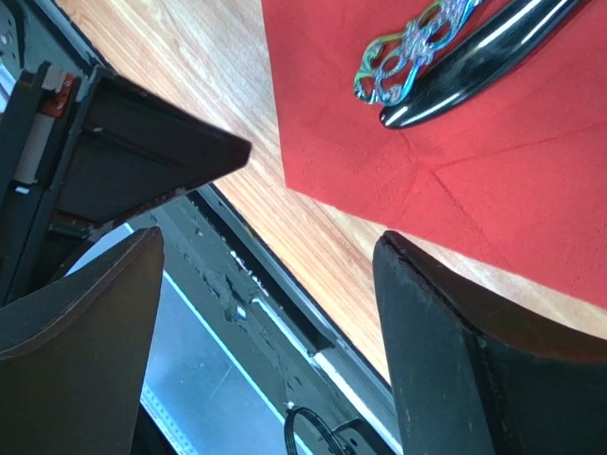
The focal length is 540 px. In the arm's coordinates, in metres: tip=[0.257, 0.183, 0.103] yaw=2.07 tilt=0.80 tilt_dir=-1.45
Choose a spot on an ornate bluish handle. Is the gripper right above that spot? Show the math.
Ornate bluish handle: at (397, 55)
Going straight down, the gripper lands at: (430, 124)
Error right in the picture ≈ -0.017 m
Error up in the picture ≈ 0.023 m
Picture right, in the arm's axes = (cos(yaw), sin(yaw)) = (cos(2.07), sin(2.07)) = (-0.479, 0.878)
Picture up, in the arm's axes = (-sin(yaw), cos(yaw)) = (-0.878, -0.479)
Move = error right × picture right + error up × picture up = -0.017 × (-0.479, 0.878) + 0.023 × (-0.878, -0.479) = (-0.012, -0.026) m
New position = tip + move = (0.257, 0.183) + (-0.012, -0.026) = (0.245, 0.157) m
Length of the move = √((-0.012)² + (-0.026)²) = 0.029 m
Lined up (within 0.02 m)? 0.029 ≥ 0.02, so no
